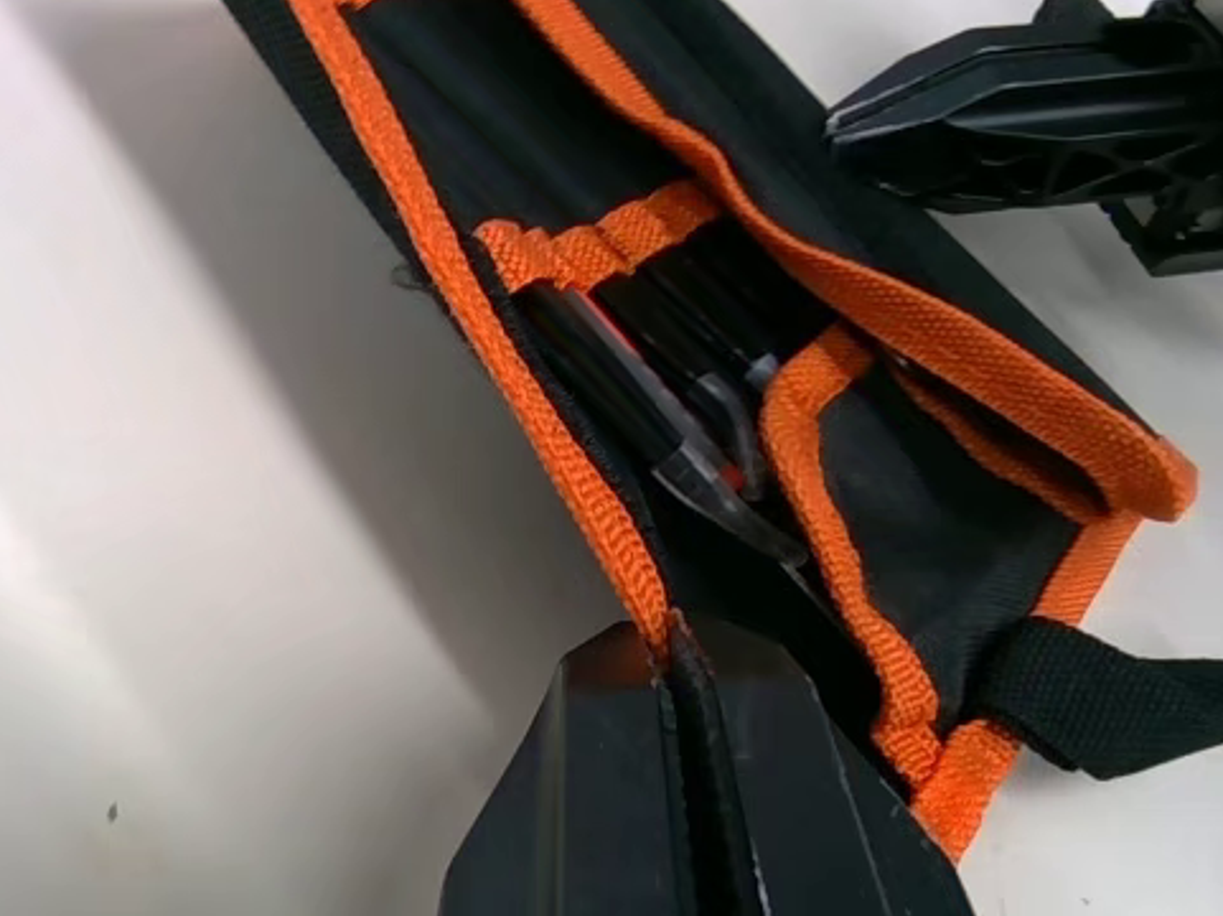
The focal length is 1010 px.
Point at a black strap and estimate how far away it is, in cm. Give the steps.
Position in the image: (1102, 711)
Opposite edges: (1103, 776), (1131, 655)
Apparent size = sqrt((1131 - 1103)**2 + (776 - 655)**2) = 124 px
Actual size ~ 1.7 cm
Distance from the camera = focal length * actual size / apparent size = 1010 * 1.7 / 124 = 13.8 cm
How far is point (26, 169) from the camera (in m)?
0.137
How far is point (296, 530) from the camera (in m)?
0.126
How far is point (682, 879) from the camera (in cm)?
6.2
